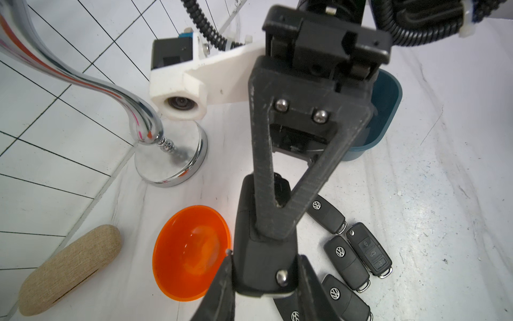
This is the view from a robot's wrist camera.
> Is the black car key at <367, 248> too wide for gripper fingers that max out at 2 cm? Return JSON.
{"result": true}
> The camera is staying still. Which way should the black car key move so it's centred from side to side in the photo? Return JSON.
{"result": "left"}
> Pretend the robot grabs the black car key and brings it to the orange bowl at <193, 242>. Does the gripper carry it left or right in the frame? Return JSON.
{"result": "left"}
